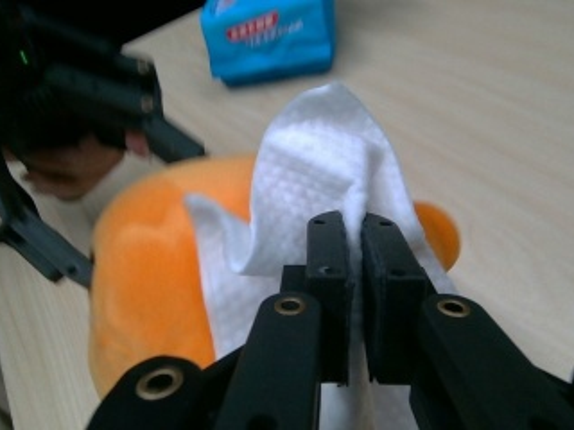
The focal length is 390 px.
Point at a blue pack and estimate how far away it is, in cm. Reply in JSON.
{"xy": [269, 36], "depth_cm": 33.0}
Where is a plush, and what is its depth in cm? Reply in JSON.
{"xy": [147, 303], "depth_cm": 12.3}
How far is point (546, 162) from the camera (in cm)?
24.3
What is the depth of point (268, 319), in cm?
6.5
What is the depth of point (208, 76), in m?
0.395
